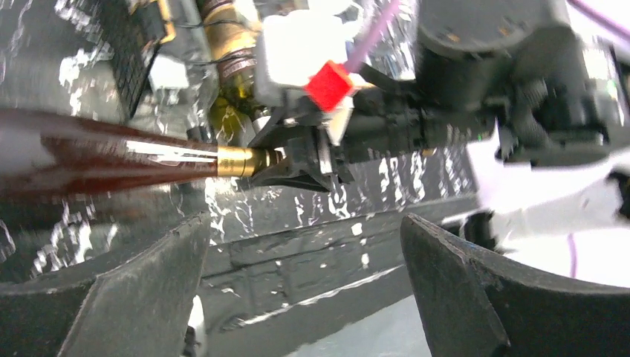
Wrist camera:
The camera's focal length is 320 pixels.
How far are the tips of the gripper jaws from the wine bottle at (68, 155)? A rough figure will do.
Approximately 20 centimeters.

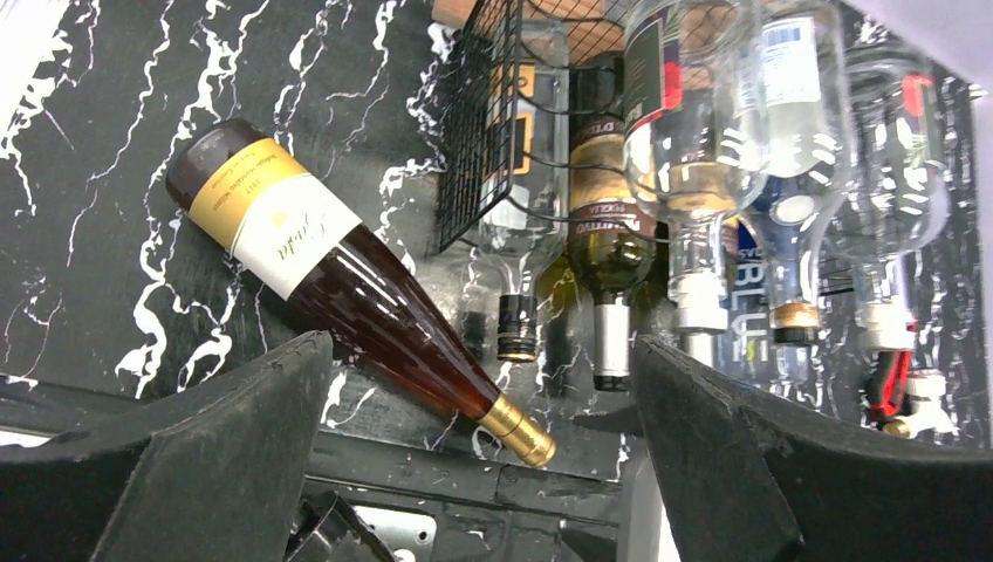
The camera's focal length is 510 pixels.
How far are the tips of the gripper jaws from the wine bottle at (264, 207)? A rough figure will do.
Approximately 22 centimeters.

